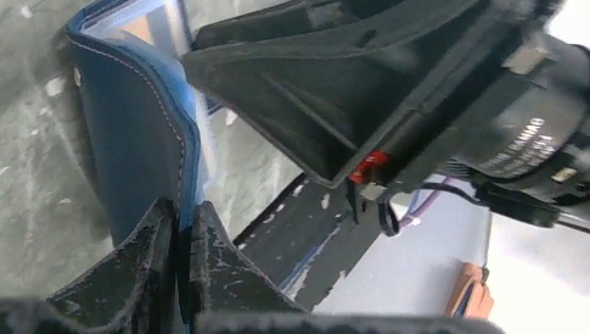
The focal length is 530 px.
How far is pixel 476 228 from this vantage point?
32.71 inches

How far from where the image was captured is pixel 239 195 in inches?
11.82

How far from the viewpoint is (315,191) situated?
374 mm

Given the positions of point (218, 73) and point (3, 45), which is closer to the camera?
point (3, 45)

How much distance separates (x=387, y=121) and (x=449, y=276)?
61.5 cm

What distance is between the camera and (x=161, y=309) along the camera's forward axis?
0.275 feet

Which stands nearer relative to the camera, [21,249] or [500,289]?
[21,249]

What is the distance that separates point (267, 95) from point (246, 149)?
0.286 feet

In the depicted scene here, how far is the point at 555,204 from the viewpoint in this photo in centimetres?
22.1

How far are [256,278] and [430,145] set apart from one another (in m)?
0.12

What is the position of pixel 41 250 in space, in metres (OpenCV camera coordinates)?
(-0.100, 0.033, 0.196)

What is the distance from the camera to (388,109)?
194mm

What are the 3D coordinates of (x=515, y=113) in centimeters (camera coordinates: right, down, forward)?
(7.3, -1.8, 19.0)

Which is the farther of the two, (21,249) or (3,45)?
(21,249)

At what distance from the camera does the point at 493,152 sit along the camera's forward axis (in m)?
0.20

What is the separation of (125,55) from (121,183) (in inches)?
1.94

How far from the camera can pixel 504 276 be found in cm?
100.2

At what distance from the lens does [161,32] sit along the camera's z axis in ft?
0.69

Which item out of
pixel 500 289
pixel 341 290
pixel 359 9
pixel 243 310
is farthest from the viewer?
pixel 500 289

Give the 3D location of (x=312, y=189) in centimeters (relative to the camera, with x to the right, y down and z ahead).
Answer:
(1.0, 1.5, 36.8)

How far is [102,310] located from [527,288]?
103.1 centimetres

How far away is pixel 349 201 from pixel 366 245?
66 mm

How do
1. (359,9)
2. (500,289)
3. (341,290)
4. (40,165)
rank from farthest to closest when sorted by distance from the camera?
(500,289) > (341,290) > (359,9) > (40,165)
